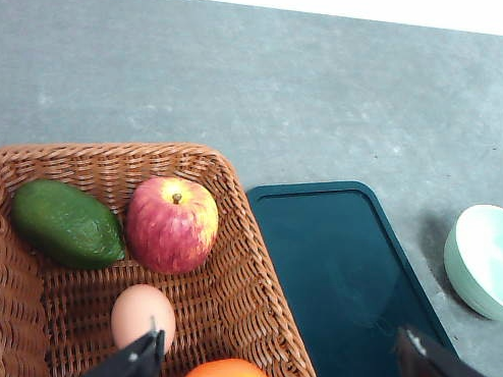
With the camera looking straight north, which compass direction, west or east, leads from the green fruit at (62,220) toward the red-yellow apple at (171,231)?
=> east
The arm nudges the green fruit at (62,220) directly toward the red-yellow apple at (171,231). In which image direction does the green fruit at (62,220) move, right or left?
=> right
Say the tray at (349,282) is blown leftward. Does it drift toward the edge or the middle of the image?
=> the middle
